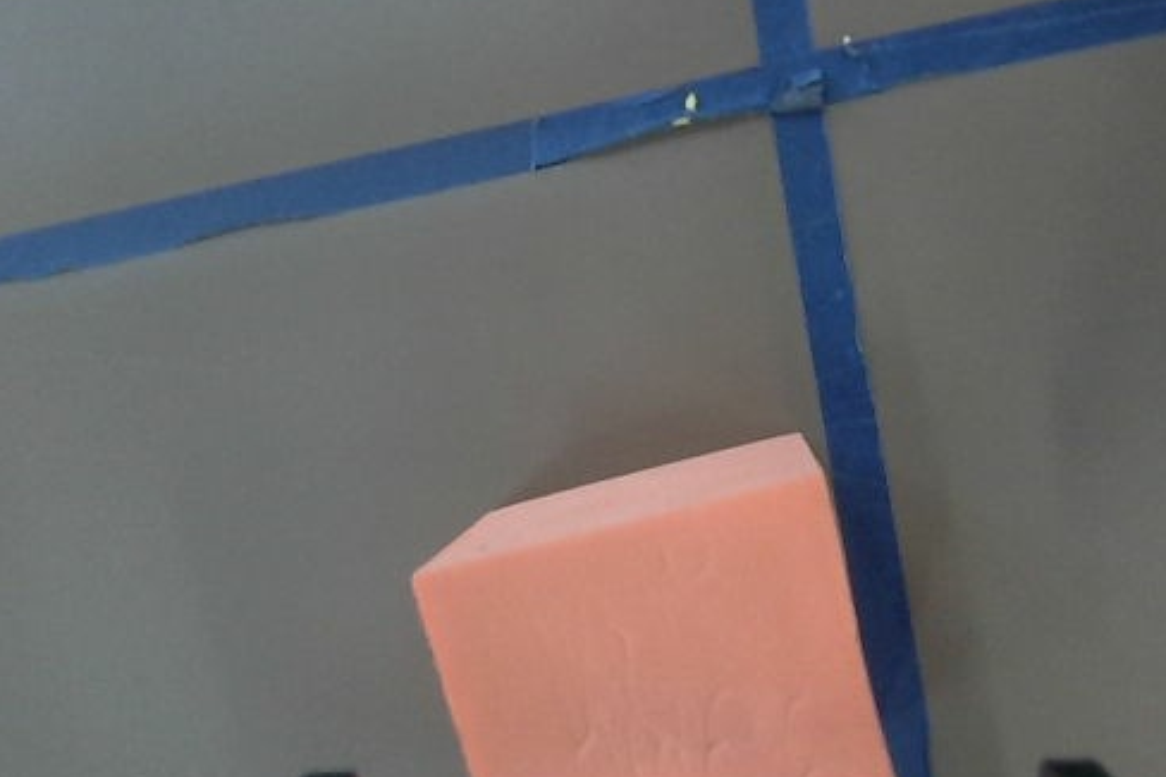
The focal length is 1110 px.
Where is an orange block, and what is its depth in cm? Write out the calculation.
Position in the image: (643, 634)
Endpoints: (466, 757), (860, 660)
Span in the image = √((860 - 466)² + (757 - 660)²) = 406 px
Real span ≈ 5.7 cm
Distance from the camera = focal length × real span / span in the image = 1110 × 5.7 / 406 = 15.6 cm
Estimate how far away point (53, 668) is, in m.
0.23
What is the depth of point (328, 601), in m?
0.22
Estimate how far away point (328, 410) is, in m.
0.22
